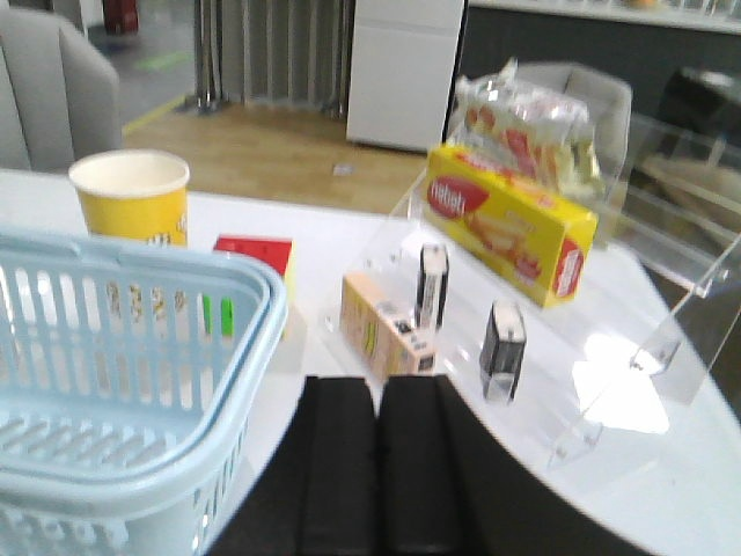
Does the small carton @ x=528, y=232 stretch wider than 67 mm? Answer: yes
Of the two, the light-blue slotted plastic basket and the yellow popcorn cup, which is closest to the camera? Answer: light-blue slotted plastic basket
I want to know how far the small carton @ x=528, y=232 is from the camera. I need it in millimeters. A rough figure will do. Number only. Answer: 487
